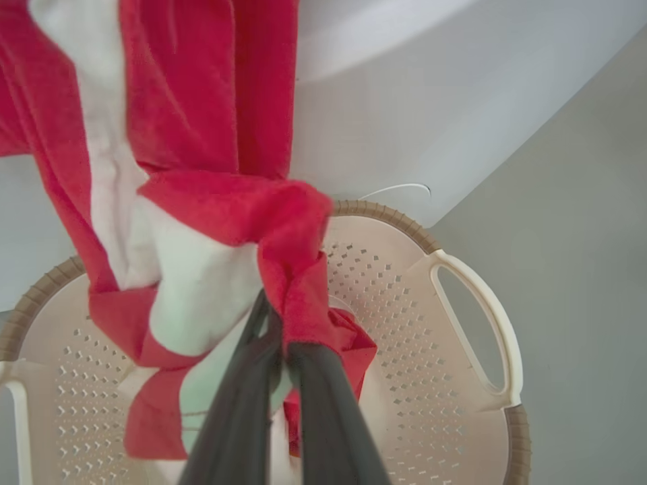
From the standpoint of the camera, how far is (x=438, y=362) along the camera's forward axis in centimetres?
27.1

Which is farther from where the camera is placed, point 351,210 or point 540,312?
point 540,312

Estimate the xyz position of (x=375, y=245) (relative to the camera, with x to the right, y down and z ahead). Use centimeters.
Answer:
(4.5, 0.3, 28.9)

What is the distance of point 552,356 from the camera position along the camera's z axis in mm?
486

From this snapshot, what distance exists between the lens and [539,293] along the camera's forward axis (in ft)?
1.73

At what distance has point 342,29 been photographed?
0.516 ft

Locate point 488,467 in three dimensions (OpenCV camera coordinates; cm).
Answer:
(11.1, 15.0, 21.4)

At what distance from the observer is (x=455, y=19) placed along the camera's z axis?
0.16 metres

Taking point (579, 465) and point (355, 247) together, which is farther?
point (579, 465)

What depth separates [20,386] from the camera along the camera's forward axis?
0.17 m

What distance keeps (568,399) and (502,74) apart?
1.599ft

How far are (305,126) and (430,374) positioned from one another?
0.22 metres

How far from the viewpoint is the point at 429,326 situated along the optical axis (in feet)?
0.91

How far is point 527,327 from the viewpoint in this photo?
1.617 feet

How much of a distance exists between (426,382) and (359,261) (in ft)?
0.39

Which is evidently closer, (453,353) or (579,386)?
(453,353)

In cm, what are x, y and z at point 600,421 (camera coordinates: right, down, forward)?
(39.9, 25.7, 46.7)

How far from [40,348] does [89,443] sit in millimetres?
78

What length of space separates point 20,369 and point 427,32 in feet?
0.97

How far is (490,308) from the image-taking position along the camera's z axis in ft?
0.73

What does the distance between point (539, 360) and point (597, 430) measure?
12.6cm

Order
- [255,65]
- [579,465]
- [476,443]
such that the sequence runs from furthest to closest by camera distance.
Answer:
[579,465]
[476,443]
[255,65]

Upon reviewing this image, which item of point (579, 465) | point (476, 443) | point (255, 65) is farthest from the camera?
point (579, 465)
